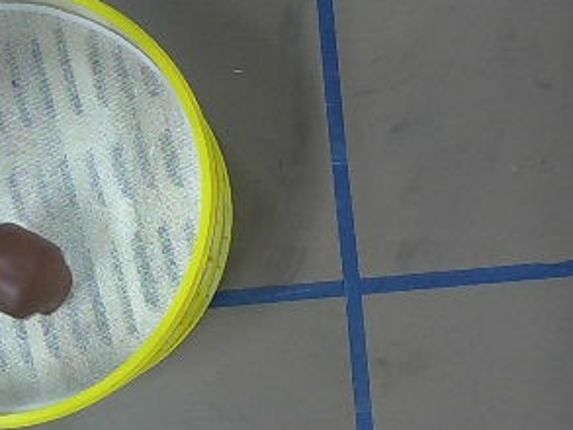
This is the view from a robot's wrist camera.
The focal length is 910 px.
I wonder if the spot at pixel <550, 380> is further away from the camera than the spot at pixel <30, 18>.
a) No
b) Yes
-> b
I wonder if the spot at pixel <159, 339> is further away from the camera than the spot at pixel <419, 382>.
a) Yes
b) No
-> b
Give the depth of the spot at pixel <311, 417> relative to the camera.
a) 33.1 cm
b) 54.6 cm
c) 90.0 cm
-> b
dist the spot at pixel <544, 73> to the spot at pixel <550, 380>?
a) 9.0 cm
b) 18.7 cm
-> b
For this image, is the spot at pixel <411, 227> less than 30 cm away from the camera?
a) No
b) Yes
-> a
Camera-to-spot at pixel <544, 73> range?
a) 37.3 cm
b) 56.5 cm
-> b
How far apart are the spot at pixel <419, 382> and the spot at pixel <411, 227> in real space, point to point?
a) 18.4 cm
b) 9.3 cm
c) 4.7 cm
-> b
